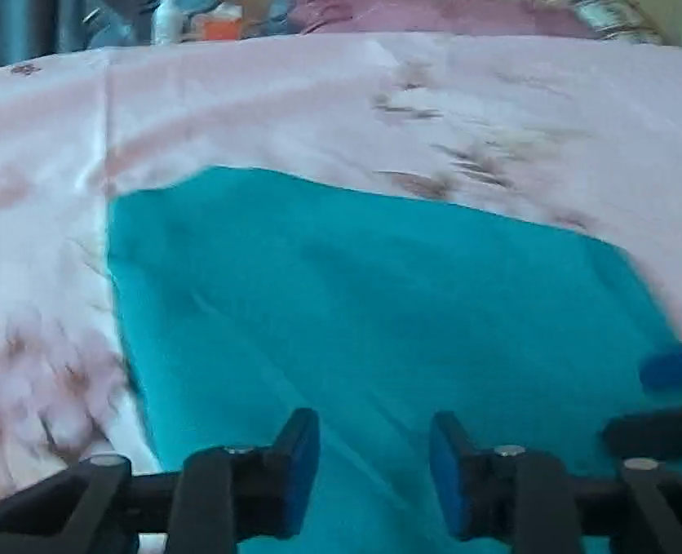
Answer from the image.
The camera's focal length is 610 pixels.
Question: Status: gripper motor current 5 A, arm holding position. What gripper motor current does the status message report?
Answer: 5 A

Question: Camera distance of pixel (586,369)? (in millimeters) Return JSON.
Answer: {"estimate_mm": 252}

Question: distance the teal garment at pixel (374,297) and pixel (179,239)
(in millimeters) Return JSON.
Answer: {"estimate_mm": 94}

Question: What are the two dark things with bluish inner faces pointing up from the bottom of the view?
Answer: My gripper's fingers

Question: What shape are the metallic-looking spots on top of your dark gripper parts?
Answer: Round, looking oval from this angle

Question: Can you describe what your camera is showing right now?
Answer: A piece of teal fabric is spread out on a pale pink cloth with a floral pattern, and dark gripper parts reach in from the bottom of the view. Along the top edge, beyond the pink cloth, there are some blurry items, including something white and orange and some pinkish fabric.

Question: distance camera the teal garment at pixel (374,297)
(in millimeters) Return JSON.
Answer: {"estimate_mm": 268}

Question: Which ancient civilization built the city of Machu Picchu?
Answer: Machu Picchu was built by the Inca civilization.

